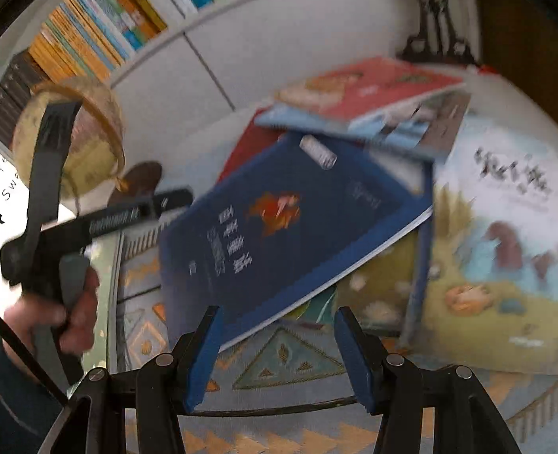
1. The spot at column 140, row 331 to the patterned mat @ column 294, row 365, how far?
17.4cm
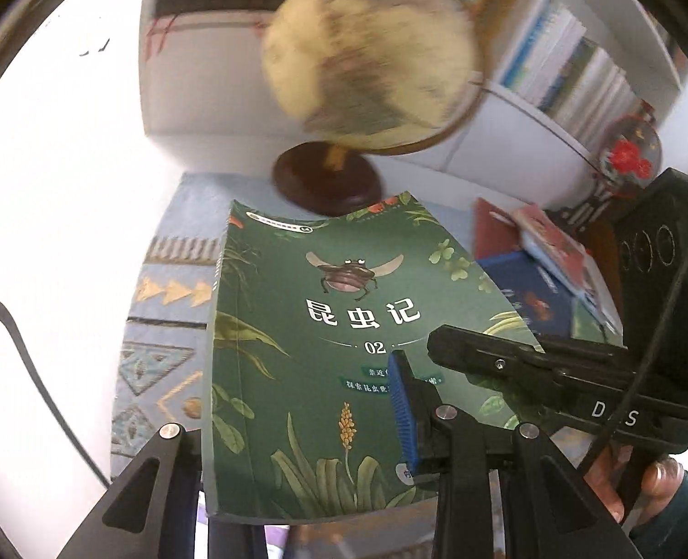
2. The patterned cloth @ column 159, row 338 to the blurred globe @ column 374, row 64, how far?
24.7cm
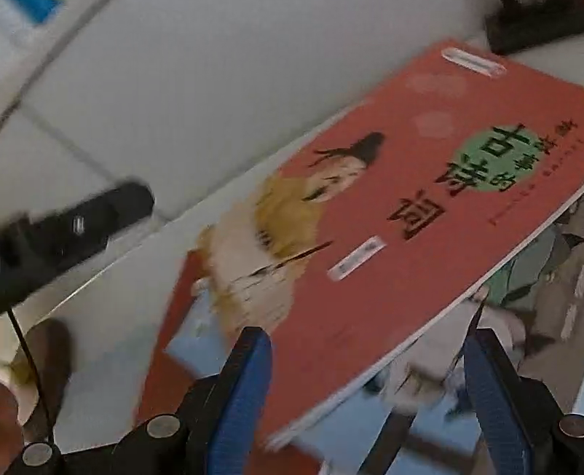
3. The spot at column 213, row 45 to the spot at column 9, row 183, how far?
22.2cm
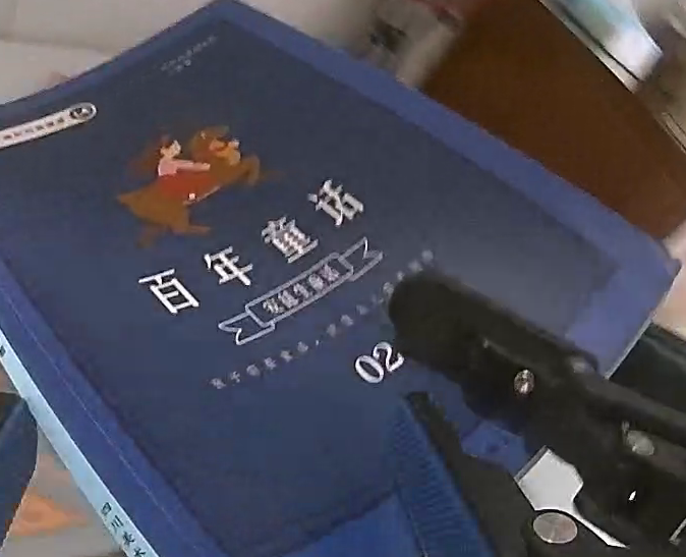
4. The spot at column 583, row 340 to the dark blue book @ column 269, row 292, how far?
8.6cm
